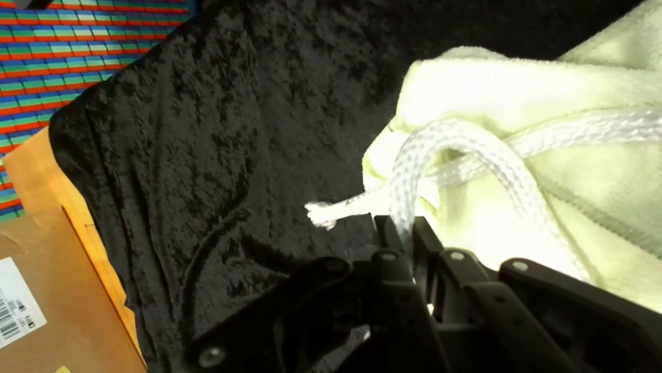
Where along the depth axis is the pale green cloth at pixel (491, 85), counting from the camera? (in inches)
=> I'd estimate 6.9 in.
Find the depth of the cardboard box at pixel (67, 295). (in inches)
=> 21.7 in from the camera.
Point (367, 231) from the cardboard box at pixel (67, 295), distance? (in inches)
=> Roughly 20.1 in.
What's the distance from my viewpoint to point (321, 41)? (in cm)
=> Point (321, 41) sits about 24.5 cm away.
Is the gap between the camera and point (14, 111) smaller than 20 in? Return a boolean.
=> false
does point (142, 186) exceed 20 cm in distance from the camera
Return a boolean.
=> true
